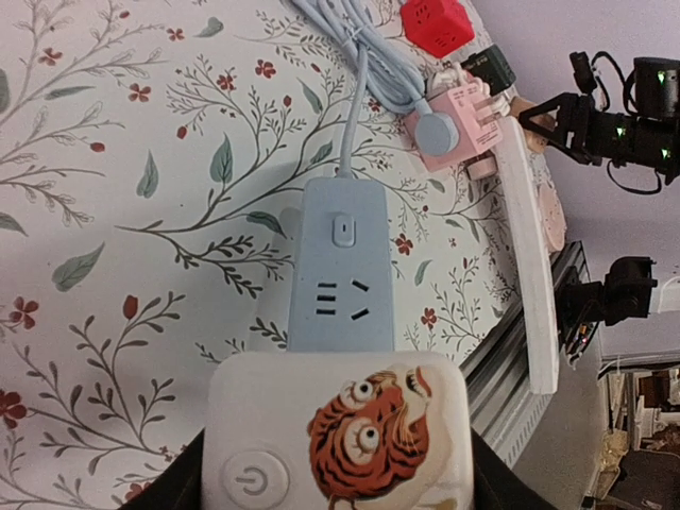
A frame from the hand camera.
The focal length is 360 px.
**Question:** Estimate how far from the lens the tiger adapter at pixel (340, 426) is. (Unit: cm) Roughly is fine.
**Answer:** Roughly 6 cm.

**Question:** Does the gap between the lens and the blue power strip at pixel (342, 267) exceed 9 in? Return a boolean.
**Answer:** False

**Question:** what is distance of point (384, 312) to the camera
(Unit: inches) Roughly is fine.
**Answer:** Roughly 6 in.

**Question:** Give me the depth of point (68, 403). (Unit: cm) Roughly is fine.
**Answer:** Roughly 13 cm.

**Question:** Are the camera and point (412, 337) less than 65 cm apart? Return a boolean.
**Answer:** True

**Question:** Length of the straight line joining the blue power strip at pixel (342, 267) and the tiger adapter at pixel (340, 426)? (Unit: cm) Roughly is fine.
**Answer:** Roughly 10 cm.

